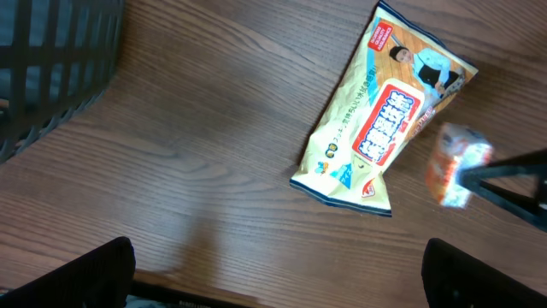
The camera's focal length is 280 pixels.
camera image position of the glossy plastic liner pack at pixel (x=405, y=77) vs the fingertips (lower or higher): higher
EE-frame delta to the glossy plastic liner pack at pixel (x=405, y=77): 14.3cm right, 1.5cm up and 23.9cm forward
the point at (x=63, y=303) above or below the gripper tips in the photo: below
